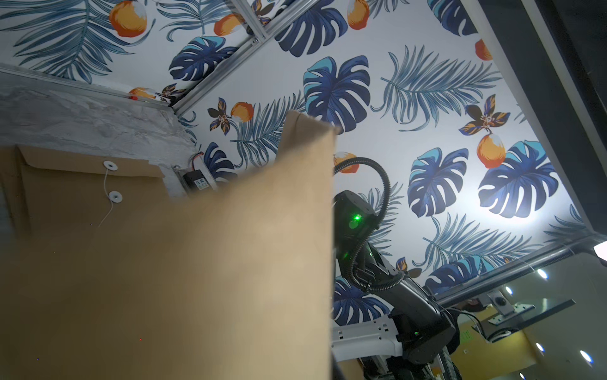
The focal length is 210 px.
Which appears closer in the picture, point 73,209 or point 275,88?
point 73,209

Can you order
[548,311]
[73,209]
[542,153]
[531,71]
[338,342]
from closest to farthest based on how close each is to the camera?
1. [73,209]
2. [338,342]
3. [548,311]
4. [542,153]
5. [531,71]

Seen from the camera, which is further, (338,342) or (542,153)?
(542,153)

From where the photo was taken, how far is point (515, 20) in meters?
1.723

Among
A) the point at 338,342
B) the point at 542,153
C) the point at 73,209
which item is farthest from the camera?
the point at 542,153

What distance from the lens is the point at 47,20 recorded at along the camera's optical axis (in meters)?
0.368

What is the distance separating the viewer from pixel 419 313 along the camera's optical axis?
0.415 meters

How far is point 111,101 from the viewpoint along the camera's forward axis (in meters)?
0.538

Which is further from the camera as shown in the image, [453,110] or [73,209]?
[453,110]

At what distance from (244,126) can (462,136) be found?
0.726 m

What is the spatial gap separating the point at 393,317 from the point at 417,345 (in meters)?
0.058

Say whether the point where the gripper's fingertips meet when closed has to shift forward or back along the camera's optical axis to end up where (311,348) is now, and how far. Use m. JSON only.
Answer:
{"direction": "back", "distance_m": 0.033}

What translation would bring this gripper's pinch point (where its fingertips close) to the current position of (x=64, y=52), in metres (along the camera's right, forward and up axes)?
(-0.478, 0.335, 0.292)

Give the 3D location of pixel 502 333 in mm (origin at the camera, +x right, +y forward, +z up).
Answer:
(528, 550, -372)

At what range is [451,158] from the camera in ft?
2.208

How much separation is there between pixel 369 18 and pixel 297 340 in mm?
832

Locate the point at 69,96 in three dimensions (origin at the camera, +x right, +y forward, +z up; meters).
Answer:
(-0.482, 0.444, 0.163)

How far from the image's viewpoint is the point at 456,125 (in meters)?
0.659

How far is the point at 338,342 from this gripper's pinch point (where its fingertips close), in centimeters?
50.9

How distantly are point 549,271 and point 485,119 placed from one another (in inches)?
18.19

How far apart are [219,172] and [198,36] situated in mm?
425

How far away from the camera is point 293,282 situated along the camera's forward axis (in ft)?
0.265

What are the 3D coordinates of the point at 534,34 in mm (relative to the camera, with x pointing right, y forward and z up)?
(1808, 1620, 1038)

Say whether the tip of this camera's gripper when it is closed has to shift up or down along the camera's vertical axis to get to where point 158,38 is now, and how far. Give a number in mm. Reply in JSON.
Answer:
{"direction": "up", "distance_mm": 377}

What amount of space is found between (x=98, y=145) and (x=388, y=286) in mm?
638

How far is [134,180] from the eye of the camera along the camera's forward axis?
1.538ft

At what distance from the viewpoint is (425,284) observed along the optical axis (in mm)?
738
